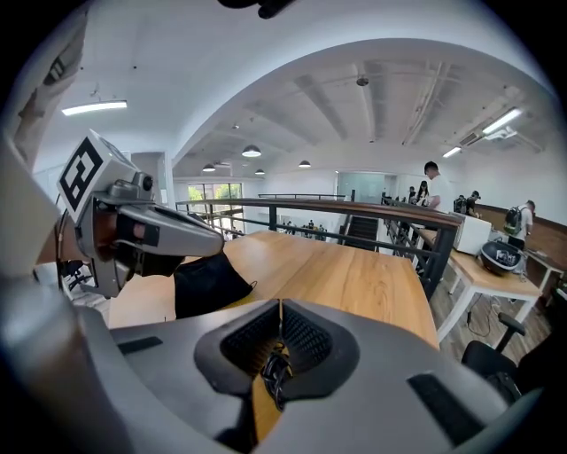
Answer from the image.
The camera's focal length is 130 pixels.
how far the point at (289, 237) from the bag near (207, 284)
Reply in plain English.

About 1.9 ft.

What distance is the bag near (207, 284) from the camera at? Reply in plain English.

Its depth is about 1.3 ft.

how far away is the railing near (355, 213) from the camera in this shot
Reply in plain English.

It's about 2.4 ft away.

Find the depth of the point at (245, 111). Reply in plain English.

Estimated at 9.3 ft.

